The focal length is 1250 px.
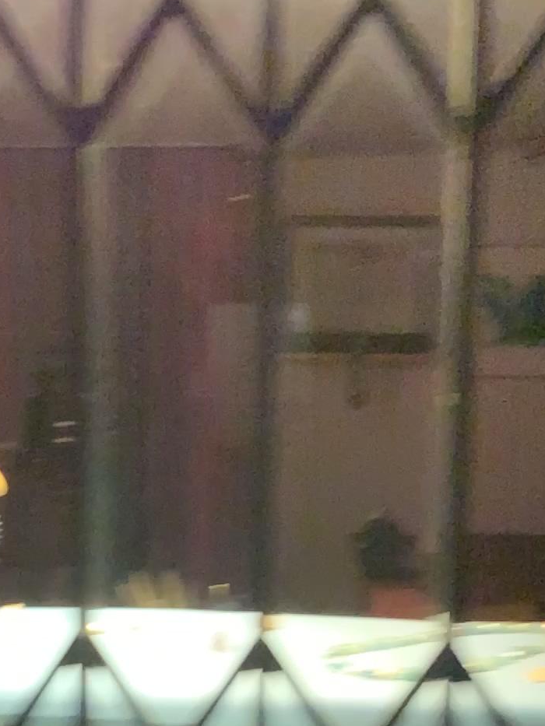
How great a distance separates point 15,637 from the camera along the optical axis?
4.02 ft

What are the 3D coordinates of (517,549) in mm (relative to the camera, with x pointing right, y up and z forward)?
(718, -552, 3704)

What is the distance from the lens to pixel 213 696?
3.65ft

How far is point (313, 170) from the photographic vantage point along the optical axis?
4.74 m

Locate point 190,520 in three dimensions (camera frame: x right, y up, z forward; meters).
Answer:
(-0.29, -0.57, 4.45)

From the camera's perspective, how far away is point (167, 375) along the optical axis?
14.2 ft

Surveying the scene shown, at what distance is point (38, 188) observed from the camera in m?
4.31

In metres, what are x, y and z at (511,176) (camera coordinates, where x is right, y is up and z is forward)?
(0.86, 0.67, 4.70)

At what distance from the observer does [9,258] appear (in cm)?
429

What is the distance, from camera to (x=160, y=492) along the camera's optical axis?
4.36 m

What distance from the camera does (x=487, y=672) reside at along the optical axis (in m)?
1.16

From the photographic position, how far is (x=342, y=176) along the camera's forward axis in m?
4.73
